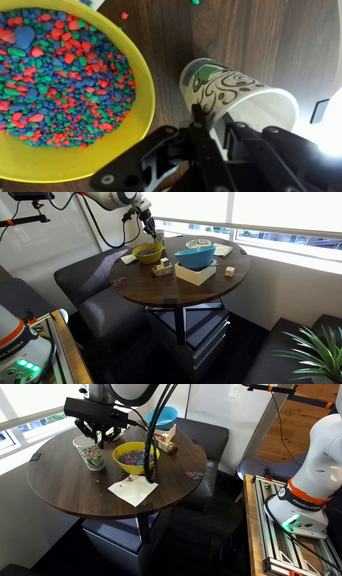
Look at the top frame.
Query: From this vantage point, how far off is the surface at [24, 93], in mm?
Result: 177 mm
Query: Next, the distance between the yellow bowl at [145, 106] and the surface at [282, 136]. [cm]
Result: 11.9 cm
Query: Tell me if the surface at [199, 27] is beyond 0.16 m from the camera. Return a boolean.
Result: true
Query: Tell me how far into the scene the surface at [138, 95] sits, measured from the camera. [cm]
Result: 20.0 cm
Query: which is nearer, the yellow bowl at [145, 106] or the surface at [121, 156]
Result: the surface at [121, 156]
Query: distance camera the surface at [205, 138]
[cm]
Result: 10.8 cm
